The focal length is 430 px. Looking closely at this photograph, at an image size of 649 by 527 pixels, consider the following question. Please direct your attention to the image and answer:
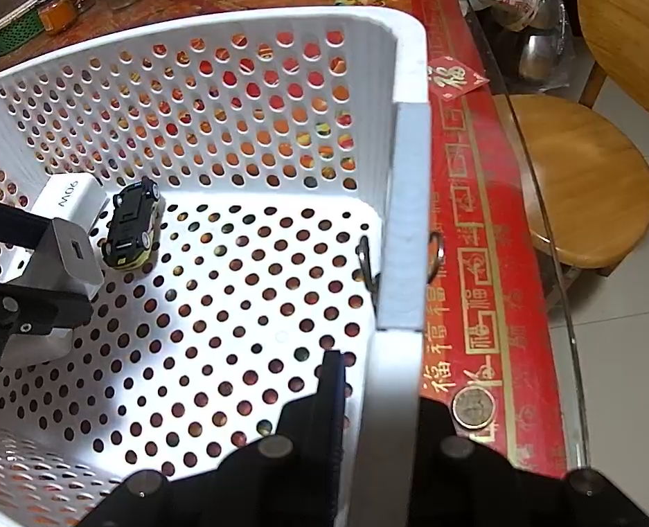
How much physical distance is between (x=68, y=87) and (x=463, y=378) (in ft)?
0.92

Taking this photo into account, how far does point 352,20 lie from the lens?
0.516 ft

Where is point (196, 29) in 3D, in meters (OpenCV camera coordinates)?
(-0.063, -0.110, 0.175)

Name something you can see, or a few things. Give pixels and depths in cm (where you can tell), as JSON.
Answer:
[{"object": "metal clip", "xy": [367, 262]}, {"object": "coin", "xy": [474, 408], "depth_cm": 18.8}, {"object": "wooden chair", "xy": [644, 55], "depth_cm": 55.5}]

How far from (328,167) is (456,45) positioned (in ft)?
0.73

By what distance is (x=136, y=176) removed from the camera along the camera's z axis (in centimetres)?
26.5

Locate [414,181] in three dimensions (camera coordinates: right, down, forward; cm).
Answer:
(2.2, -2.0, 10.1)

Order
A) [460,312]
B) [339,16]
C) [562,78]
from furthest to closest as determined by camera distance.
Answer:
[562,78], [460,312], [339,16]

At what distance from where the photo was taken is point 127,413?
0.20 m

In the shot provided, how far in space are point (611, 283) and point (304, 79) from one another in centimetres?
112.5

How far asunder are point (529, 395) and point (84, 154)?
0.31m

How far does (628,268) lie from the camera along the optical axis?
987mm

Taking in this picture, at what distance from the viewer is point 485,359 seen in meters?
0.20

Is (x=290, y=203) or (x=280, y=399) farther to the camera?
(x=290, y=203)

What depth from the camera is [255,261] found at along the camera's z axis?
23.9 centimetres

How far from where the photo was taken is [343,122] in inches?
8.11

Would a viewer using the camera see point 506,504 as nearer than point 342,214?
Yes

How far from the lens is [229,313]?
222mm
